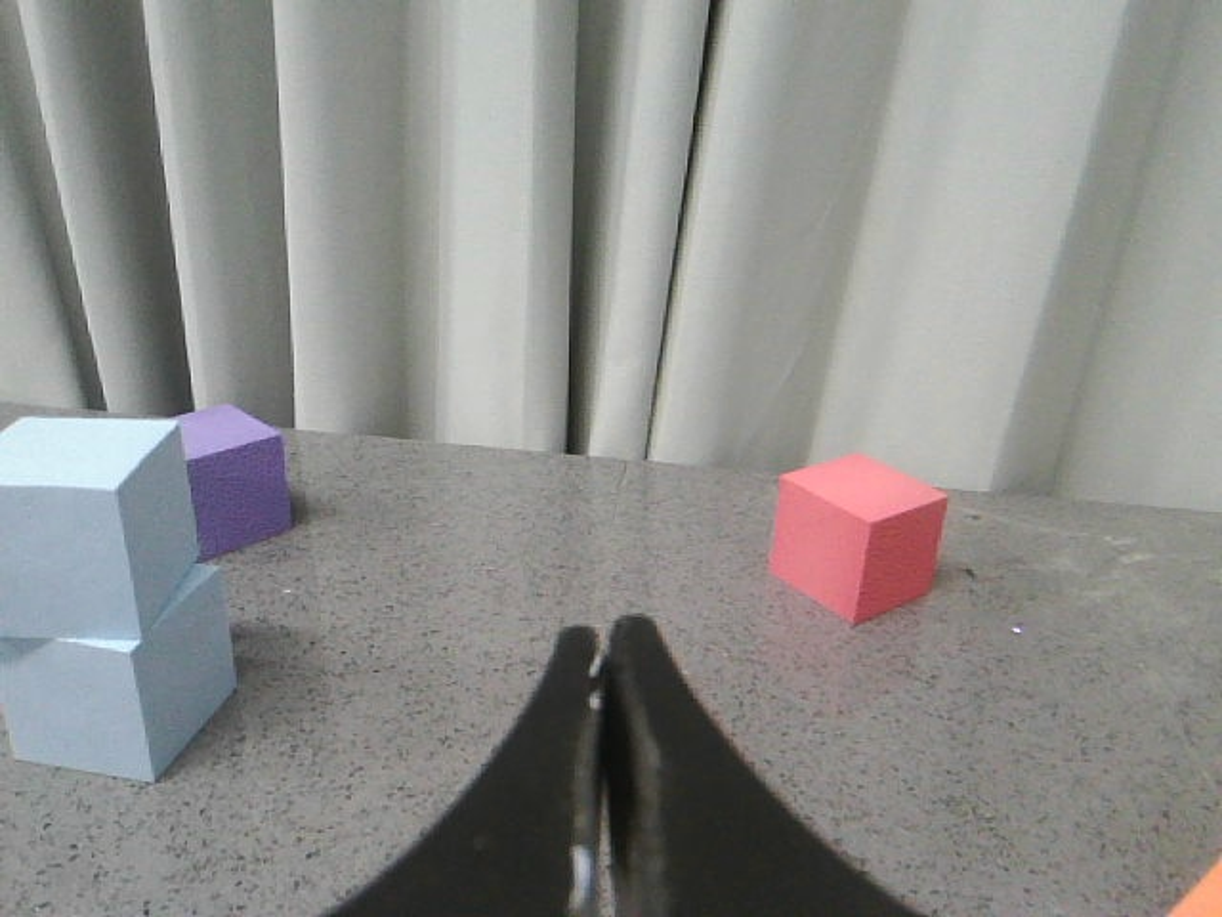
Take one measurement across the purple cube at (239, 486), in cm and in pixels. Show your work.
Real span: about 8.1 cm
Edge pixels: (226, 406), (249, 544)
Apparent span = sqrt((249 - 226)^2 + (544 - 406)^2) = 140 px
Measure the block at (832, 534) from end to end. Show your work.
Real span: about 8.4 cm
Edge pixels: (775, 524), (937, 553)
Apparent span = sqrt((937 - 775)^2 + (553 - 524)^2) = 165 px
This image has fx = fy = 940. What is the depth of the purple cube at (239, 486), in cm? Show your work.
Distance from the camera = focal length * real span / apparent span = 940 * 8.1 / 140 = 54.4 cm
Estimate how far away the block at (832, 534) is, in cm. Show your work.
Distance from the camera = focal length * real span / apparent span = 940 * 8.4 / 165 = 47.9 cm
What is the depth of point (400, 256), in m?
0.651
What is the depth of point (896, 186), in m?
0.588
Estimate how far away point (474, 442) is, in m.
0.678
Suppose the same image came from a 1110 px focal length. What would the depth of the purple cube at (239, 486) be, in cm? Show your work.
Distance from the camera = focal length * real span / apparent span = 1110 * 8.1 / 140 = 64.2 cm
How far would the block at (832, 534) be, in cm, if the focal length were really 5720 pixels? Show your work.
Distance from the camera = focal length * real span / apparent span = 5720 * 8.4 / 165 = 291.2 cm
